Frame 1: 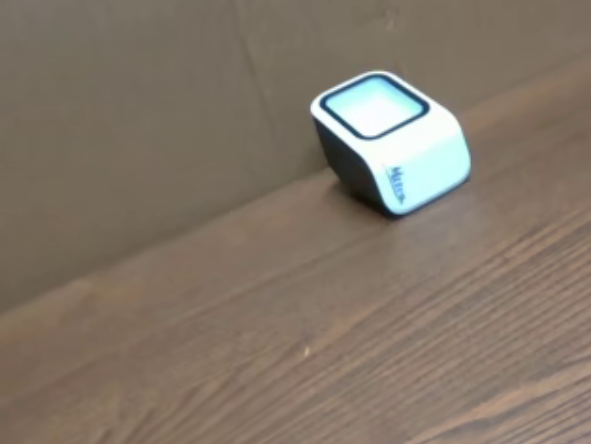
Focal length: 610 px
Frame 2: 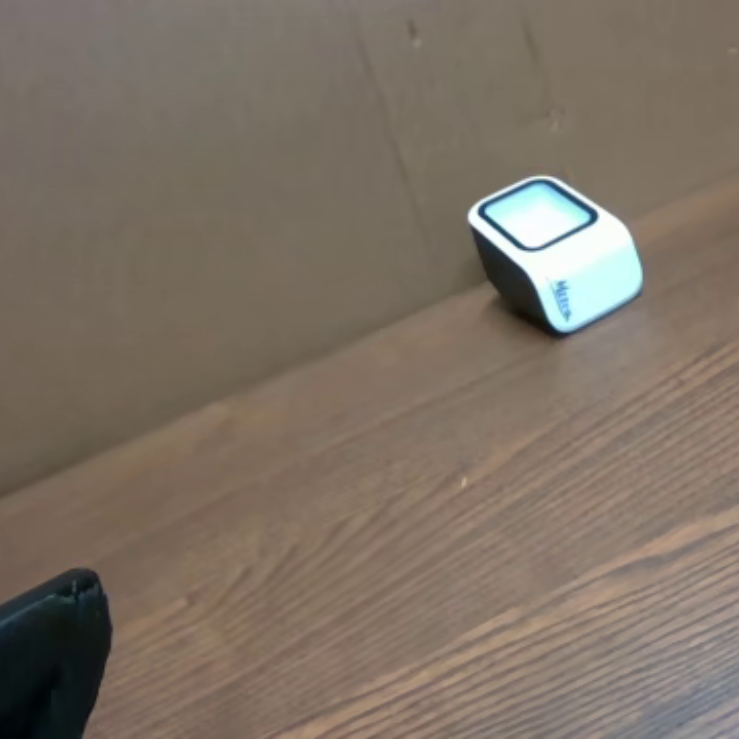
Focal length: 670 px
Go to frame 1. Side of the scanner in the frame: right.
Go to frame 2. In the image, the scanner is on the right.
